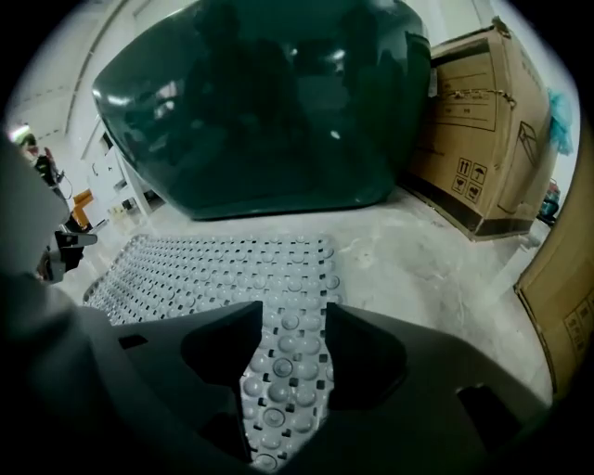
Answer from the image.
Which is farther out, the spot at [324, 153] or the spot at [297, 108]?

The spot at [324, 153]

Which is farther out, the spot at [343, 208] or the spot at [268, 174]?

The spot at [343, 208]

Which is farther out, the spot at [377, 178] or the spot at [191, 216]?

The spot at [191, 216]

